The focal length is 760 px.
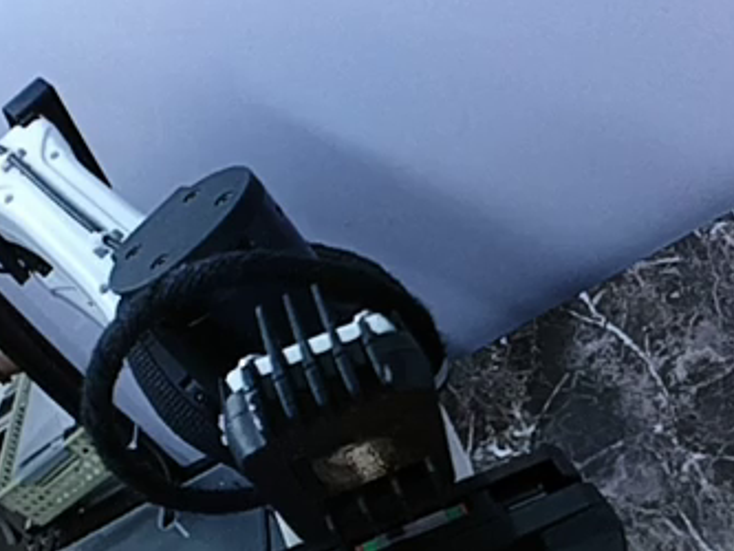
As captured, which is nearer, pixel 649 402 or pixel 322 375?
pixel 322 375

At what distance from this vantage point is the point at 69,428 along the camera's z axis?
0.878 meters

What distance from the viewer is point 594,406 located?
561 mm

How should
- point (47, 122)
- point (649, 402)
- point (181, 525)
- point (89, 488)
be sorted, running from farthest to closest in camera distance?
point (89, 488) > point (181, 525) > point (649, 402) > point (47, 122)

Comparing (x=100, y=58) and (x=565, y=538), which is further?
(x=100, y=58)

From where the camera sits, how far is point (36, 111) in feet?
1.345

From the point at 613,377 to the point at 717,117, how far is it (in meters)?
0.270

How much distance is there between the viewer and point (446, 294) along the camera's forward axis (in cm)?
70.8

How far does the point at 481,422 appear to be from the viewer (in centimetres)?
62.0

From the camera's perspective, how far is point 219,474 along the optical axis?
77.1 centimetres

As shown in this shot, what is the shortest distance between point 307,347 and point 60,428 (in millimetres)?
881

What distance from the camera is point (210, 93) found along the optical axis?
597 mm

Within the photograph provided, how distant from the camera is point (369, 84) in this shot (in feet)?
1.983

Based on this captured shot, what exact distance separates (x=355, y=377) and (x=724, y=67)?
62.4 centimetres

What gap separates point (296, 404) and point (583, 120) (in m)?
0.572

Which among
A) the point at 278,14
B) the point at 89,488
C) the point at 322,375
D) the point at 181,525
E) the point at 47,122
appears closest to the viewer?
the point at 322,375

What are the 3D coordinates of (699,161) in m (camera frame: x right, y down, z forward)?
(0.309, -0.110, 0.656)

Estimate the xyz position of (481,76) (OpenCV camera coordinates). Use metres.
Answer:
(0.092, -0.165, 0.606)

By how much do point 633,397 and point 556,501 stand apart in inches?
15.92

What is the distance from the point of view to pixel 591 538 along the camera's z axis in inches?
6.42

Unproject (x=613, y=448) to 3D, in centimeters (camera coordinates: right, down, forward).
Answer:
(17.9, 12.6, 52.1)

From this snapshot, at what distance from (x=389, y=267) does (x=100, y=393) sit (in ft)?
1.804
